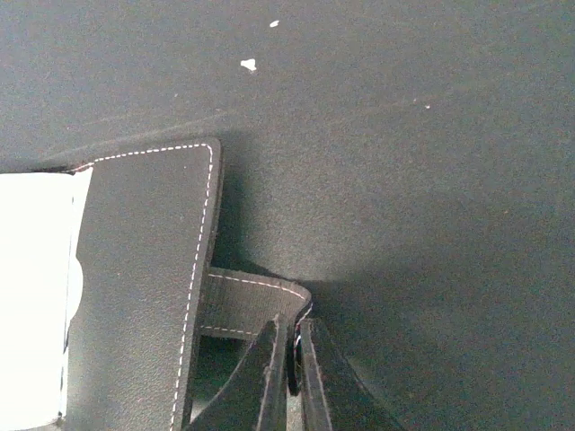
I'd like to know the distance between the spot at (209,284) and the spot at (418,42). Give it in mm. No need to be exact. Approximately 105mm
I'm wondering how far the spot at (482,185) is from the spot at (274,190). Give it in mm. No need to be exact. Approximately 66mm
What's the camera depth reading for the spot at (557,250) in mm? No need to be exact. Approximately 97mm
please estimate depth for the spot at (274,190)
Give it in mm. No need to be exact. Approximately 124mm
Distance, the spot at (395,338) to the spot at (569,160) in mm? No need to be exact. Approximately 71mm
